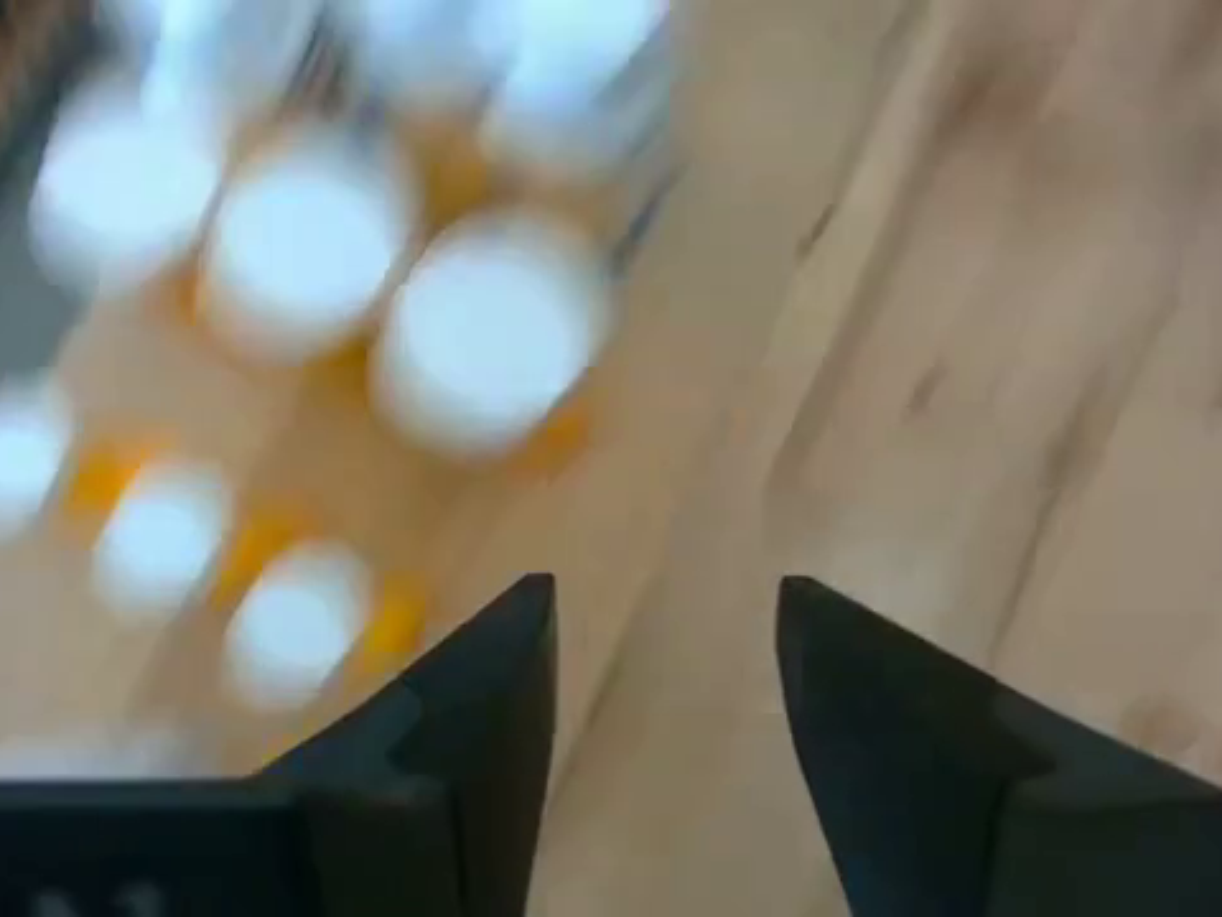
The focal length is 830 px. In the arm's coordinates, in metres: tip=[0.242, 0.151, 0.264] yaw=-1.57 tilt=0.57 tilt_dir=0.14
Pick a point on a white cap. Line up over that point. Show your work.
White cap: at (8, 462)
Where the gripper would land: (675, 638)
Error right in the picture ≈ -0.143 m
Error up in the picture ≈ 0.036 m
Picture right, in the arm's axes = (cos(yaw), sin(yaw)) = (cos(-1.57), sin(-1.57)) = (0.001, -1.000)
Picture up, in the arm's axes = (-sin(yaw), cos(yaw)) = (1.000, 0.001)
Move = error right · picture right + error up · picture up = -0.143 · (0.001, -1.000) + 0.036 · (1.000, 0.001) = (0.036, 0.143) m
Goal = tip + move = (0.242, 0.151) + (0.036, 0.143) = (0.278, 0.294) m
Length of the move = √(0.036² + 0.143²) = 0.147 m
Lined up before moving (within 0.02 m)? 0.147 ≥ 0.02, so no
